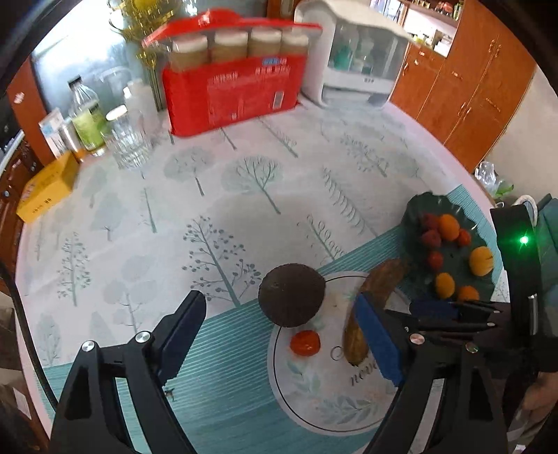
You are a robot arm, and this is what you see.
How long would a straight line from point <213, 65> to point <327, 88> be? (in m) Just the number.
0.278
Quick sanity check: point <393, 156> more than 0.21m out from the camera?
Yes
For this image, determine the depth of point <287, 63>. (in m) Just the number.
0.302
How far off is point <174, 276> from whoever took this picture? (in m) Just the number.
0.229
Work out which of point <461, 219> and point <213, 65> is closer to the camera.
point <213, 65>
What's the z-distance of point <116, 106> from the camera? (in m) Just the number.
0.303
